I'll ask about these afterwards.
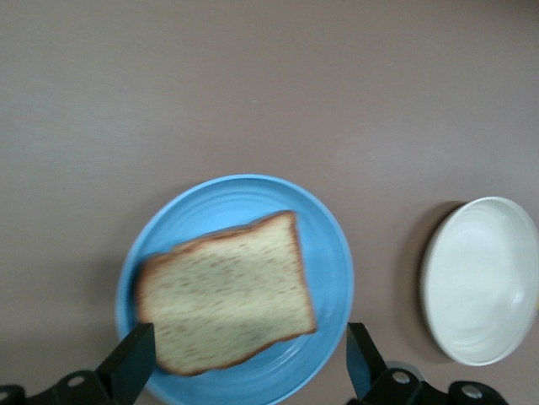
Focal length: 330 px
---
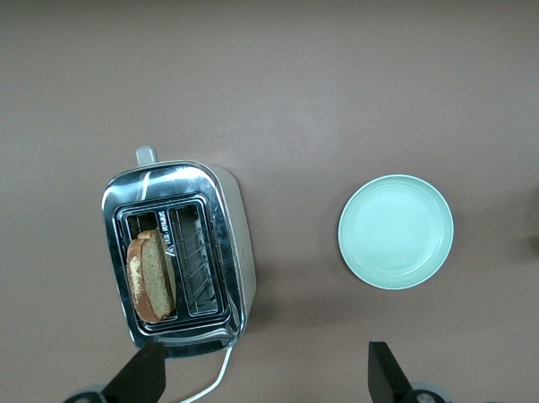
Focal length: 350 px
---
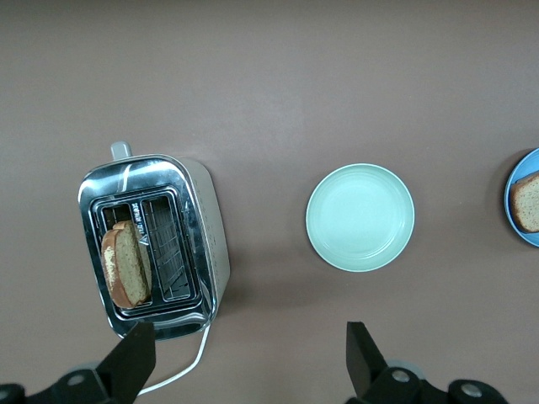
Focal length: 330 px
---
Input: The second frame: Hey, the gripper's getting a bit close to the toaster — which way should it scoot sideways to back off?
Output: right
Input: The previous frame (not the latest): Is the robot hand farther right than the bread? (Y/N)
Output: Y
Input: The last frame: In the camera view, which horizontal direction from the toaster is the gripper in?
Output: right
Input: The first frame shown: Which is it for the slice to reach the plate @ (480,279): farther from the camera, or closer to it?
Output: farther
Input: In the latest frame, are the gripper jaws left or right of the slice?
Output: right
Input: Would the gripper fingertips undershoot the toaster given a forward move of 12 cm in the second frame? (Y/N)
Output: Y
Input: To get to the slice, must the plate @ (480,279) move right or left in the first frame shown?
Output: left
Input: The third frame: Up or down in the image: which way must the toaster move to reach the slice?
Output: down
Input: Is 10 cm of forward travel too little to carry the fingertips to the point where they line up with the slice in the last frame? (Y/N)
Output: Y
